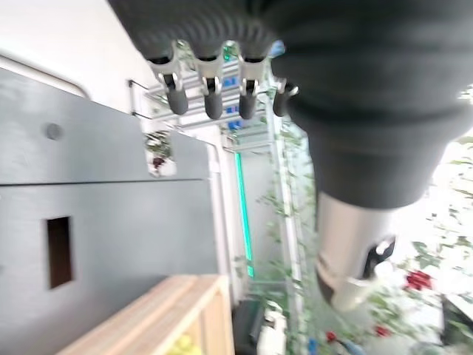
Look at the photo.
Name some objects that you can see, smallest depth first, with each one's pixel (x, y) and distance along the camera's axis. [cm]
wooden crate: [108, 339], 27.9 cm
gray metal cabinet: [86, 229], 35.0 cm
yellow object: [184, 342], 44.7 cm

